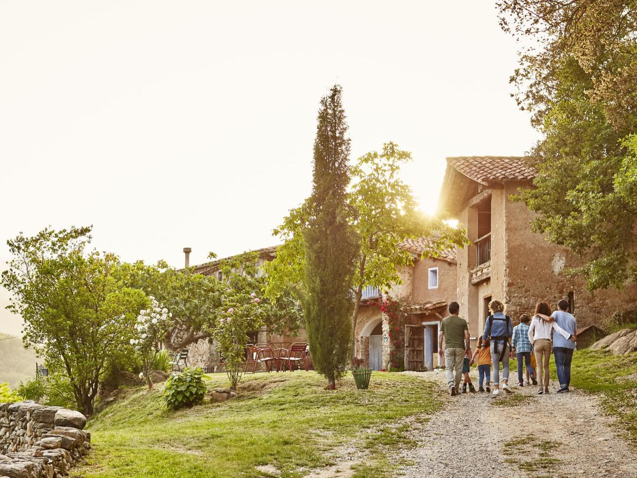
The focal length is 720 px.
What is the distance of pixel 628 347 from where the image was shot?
1717 centimetres

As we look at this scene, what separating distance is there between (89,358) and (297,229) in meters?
6.46

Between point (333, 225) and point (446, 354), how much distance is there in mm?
3779

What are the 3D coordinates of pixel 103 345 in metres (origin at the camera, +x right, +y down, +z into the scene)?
(-5.74, 2.84, 18.95)

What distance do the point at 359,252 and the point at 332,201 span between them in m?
1.27

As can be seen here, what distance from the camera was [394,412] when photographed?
41.5 ft

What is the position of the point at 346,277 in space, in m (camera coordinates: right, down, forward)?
(0.60, 0.84, 15.67)

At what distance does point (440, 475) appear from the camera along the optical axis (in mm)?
8301

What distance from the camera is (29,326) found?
18866 mm

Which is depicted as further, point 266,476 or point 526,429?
point 526,429

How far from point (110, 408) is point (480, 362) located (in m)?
10.4

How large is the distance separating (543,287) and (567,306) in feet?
31.2

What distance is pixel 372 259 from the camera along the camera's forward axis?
19.1 m

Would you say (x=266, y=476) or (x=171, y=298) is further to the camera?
(x=171, y=298)

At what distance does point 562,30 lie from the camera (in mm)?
10865

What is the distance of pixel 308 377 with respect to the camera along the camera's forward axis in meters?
17.4

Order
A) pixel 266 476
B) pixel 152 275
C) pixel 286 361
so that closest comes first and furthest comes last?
pixel 266 476 → pixel 286 361 → pixel 152 275

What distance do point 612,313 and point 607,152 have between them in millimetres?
5041

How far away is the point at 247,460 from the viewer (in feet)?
30.2

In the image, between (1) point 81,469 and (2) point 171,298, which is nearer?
(1) point 81,469

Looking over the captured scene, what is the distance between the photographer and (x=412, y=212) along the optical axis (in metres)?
18.6

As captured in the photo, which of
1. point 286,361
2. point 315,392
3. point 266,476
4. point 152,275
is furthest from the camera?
point 152,275

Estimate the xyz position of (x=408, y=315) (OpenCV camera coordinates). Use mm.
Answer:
(3532, 2999, 28521)
